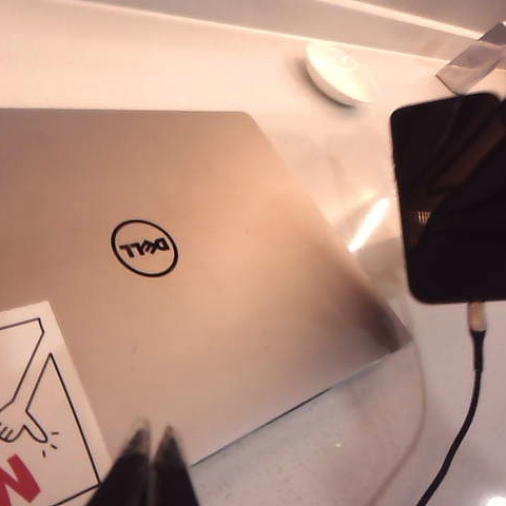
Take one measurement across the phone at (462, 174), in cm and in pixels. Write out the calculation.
Actual size: about 14.3 cm
Opposite edges: (454, 97), (475, 300)
Apparent size = sqrt((475 - 454)^2 + (300 - 97)^2) = 204 px
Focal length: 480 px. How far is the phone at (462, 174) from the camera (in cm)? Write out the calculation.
Depth = focal length * actual size / apparent size = 480 * 14.3 / 204 = 33.6 cm
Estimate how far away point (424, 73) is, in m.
0.76
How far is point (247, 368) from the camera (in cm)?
25.5
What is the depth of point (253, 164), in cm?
36.7
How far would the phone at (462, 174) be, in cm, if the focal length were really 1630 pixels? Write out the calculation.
Depth = focal length * actual size / apparent size = 1630 * 14.3 / 204 = 114.3 cm
